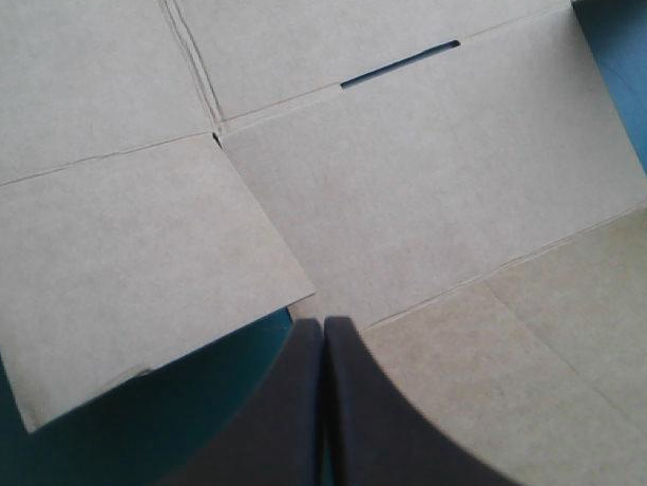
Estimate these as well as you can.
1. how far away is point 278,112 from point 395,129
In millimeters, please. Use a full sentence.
The estimated distance from point 278,112 to point 395,129 is 53 mm.
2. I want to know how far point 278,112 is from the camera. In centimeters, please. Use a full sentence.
Point 278,112 appears at a camera distance of 22.6 cm.
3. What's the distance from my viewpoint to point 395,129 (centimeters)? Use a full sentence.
The camera is separated from point 395,129 by 23.2 cm.
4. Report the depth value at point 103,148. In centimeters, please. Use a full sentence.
From the lens, point 103,148 is about 21.7 cm away.
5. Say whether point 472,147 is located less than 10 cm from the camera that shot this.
No
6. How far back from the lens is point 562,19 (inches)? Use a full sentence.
The camera is separated from point 562,19 by 9.7 in.
